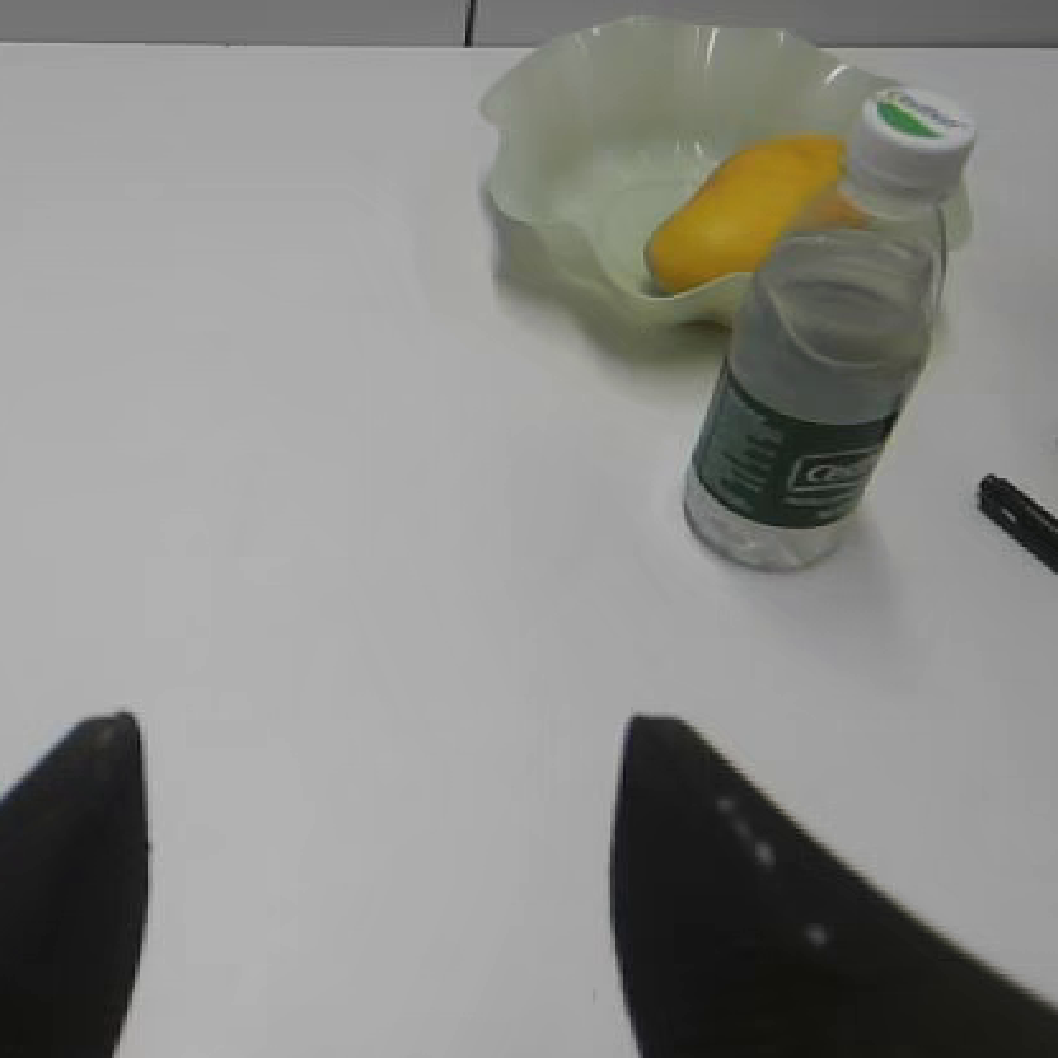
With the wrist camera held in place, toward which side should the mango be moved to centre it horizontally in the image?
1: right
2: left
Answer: 2: left
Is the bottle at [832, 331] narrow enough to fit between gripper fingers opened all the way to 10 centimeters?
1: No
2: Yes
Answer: 2: Yes
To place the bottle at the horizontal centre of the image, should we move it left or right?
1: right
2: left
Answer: 2: left
